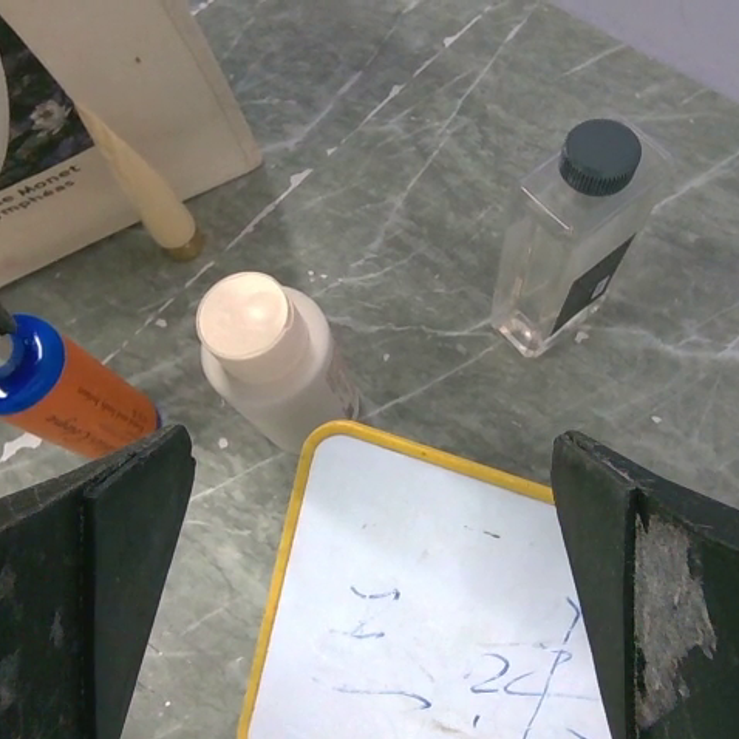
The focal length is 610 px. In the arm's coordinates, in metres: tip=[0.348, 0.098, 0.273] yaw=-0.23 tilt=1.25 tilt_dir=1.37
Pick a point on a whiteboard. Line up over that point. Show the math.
Whiteboard: at (430, 619)
Going straight down, the gripper lands at: (414, 512)
Offset right in the picture ~ 0.006 m
Offset up in the picture ~ -0.047 m
Picture right, in the arm's axes = (cos(yaw), sin(yaw)) = (cos(-0.23), sin(-0.23)) = (0.974, -0.228)
Picture up, in the arm's axes = (-sin(yaw), cos(yaw)) = (0.228, 0.974)
Move = offset right * picture right + offset up * picture up = 0.006 * (0.974, -0.228) + (-0.047) * (0.228, 0.974) = (-0.005, -0.047) m
New position = tip + move = (0.348, 0.098) + (-0.005, -0.047) = (0.343, 0.051) m
Distance to move = sqrt((-0.005)**2 + (-0.047)**2) = 0.047 m
Lined up to begin with (within 0.02 m)? 0.047 >= 0.02, so no
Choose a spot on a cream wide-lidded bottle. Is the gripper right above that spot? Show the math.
Cream wide-lidded bottle: at (271, 359)
Going straight down, the gripper lands at: (414, 512)
Offset right in the picture ~ -0.066 m
Offset up in the picture ~ 0.069 m
Picture right, in the arm's axes = (cos(yaw), sin(yaw)) = (cos(-0.23), sin(-0.23)) = (0.974, -0.228)
Picture up, in the arm's axes = (-sin(yaw), cos(yaw)) = (0.228, 0.974)
Move = offset right * picture right + offset up * picture up = -0.066 * (0.974, -0.228) + 0.069 * (0.228, 0.974) = (-0.049, 0.082) m
New position = tip + move = (0.348, 0.098) + (-0.049, 0.082) = (0.299, 0.180) m
Distance to move = sqrt((-0.049)**2 + 0.082**2) = 0.096 m
Lined up (within 0.02 m)? 0.096 >= 0.02, so no
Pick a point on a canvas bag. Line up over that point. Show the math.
Canvas bag: at (133, 61)
Going straight down, the gripper lands at: (414, 512)
Offset right in the picture ~ -0.187 m
Offset up in the picture ~ 0.297 m
Picture right, in the arm's axes = (cos(yaw), sin(yaw)) = (cos(-0.23), sin(-0.23)) = (0.974, -0.228)
Picture up, in the arm's axes = (-sin(yaw), cos(yaw)) = (0.228, 0.974)
Move = offset right * picture right + offset up * picture up = -0.187 * (0.974, -0.228) + 0.297 * (0.228, 0.974) = (-0.114, 0.332) m
New position = tip + move = (0.348, 0.098) + (-0.114, 0.332) = (0.234, 0.430) m
Distance to move = sqrt((-0.114)**2 + 0.332**2) = 0.351 m
Lined up to begin with (within 0.02 m)? 0.351 >= 0.02, so no
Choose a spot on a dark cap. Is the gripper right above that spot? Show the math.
Dark cap: at (602, 150)
Going straight down, the gripper lands at: (414, 512)
Offset right in the picture ~ 0.091 m
Offset up in the picture ~ 0.156 m
Picture right, in the arm's axes = (cos(yaw), sin(yaw)) = (cos(-0.23), sin(-0.23)) = (0.974, -0.228)
Picture up, in the arm's axes = (-sin(yaw), cos(yaw)) = (0.228, 0.974)
Move = offset right * picture right + offset up * picture up = 0.091 * (0.974, -0.228) + 0.156 * (0.228, 0.974) = (0.124, 0.131) m
New position = tip + move = (0.348, 0.098) + (0.124, 0.131) = (0.472, 0.229) m
Distance to move = sqrt(0.124**2 + 0.131**2) = 0.180 m
Lined up (within 0.02 m)? 0.180 >= 0.02, so no
